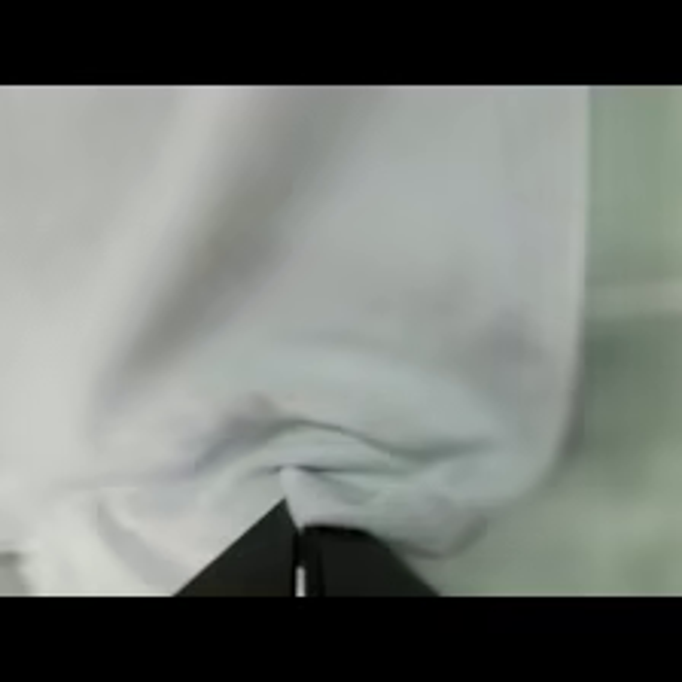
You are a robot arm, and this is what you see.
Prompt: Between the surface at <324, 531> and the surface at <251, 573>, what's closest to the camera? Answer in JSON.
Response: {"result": "surface at <251, 573>"}

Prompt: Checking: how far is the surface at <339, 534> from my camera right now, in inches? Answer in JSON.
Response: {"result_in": 6.3}

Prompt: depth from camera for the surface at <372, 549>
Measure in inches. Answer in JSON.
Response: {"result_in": 6.0}

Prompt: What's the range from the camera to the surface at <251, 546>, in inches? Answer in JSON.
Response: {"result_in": 6.1}

